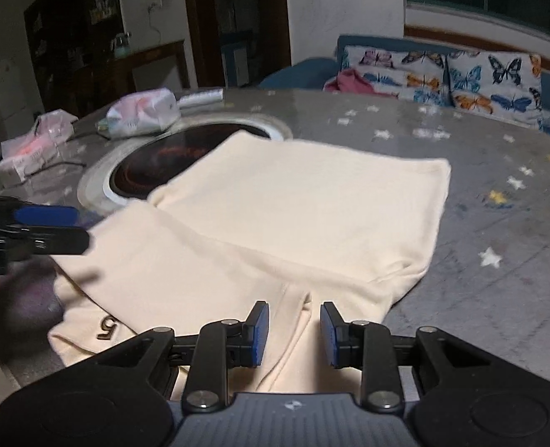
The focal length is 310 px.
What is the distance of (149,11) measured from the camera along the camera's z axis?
6.852ft

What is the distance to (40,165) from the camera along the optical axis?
48.5cm

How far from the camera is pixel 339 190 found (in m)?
0.289

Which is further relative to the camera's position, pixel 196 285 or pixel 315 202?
pixel 315 202

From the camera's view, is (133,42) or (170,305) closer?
(170,305)

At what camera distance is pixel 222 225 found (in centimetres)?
26.5

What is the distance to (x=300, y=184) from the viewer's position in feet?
1.000

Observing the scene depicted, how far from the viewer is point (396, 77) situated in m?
1.498

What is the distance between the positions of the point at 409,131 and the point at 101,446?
1.543ft

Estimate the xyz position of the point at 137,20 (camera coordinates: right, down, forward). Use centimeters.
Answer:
(-129.4, -186.8, 217.7)

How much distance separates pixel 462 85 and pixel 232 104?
148.4 cm

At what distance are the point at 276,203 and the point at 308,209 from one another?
31 mm

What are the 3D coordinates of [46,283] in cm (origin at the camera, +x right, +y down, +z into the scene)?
(-22.2, 5.5, 23.3)

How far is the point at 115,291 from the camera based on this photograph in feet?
0.644

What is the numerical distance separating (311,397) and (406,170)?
11.57 inches

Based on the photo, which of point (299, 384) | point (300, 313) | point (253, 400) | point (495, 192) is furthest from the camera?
point (495, 192)

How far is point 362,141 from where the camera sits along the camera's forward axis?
0.390 metres

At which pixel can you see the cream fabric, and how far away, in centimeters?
(293, 212), 26.8 centimeters
